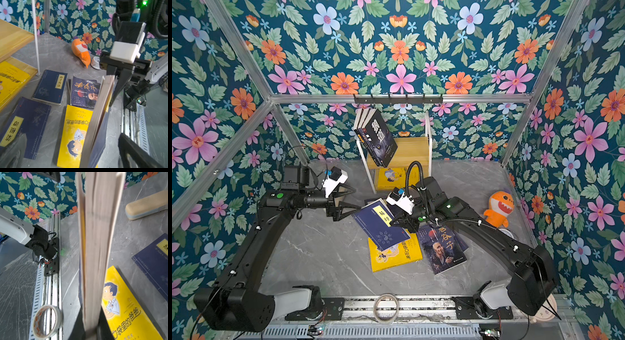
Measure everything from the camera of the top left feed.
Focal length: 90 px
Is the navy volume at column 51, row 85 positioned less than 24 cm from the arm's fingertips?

nope

